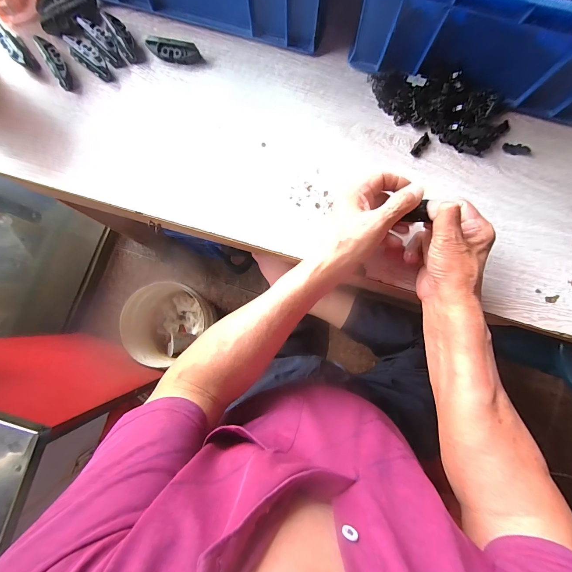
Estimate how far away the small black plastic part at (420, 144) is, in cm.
38.3
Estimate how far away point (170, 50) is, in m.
0.373
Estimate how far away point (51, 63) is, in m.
0.368
